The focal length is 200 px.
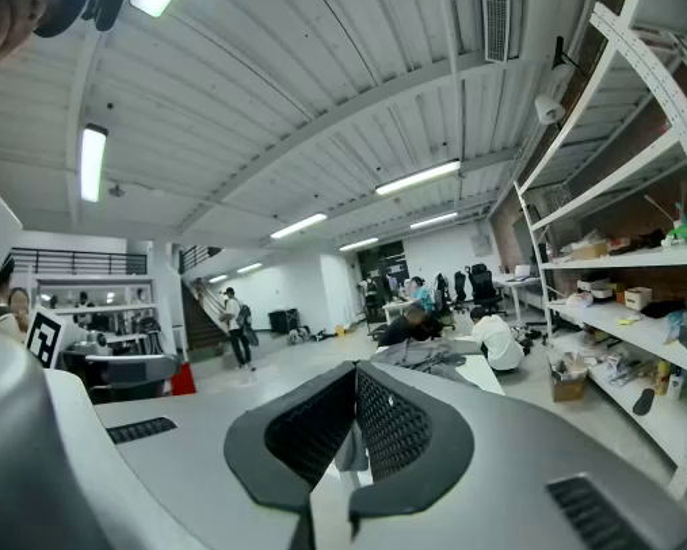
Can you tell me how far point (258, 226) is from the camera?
423.3 cm

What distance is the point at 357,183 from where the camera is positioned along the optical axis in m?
3.26

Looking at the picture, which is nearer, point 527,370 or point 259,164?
point 527,370

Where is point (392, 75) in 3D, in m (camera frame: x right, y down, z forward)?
(0.403, -1.741, 1.294)

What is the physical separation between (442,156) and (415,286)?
8.023ft

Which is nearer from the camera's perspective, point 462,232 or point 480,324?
point 480,324

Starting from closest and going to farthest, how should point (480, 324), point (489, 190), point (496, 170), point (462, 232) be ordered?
point (480, 324)
point (496, 170)
point (489, 190)
point (462, 232)

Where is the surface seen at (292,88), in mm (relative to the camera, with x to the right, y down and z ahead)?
(-466, -1584, 1345)

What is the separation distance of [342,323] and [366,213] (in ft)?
10.04

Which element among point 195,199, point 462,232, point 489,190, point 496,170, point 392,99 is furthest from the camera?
point 462,232

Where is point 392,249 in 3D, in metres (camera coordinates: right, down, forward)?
(1.367, -0.699, 5.582)

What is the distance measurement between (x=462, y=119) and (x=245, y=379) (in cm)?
497.8

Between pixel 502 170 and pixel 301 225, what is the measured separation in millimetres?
4133

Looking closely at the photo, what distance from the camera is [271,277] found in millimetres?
5979

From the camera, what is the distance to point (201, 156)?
1884 millimetres

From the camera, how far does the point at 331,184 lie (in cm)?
316.9

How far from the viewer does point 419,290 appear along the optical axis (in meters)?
3.77

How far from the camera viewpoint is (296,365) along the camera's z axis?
3652mm

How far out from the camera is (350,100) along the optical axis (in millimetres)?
1538

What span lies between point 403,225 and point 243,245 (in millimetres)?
4113

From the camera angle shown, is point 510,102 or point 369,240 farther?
point 369,240

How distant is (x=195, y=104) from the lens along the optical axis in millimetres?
1227

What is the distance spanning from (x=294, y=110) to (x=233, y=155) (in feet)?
3.08
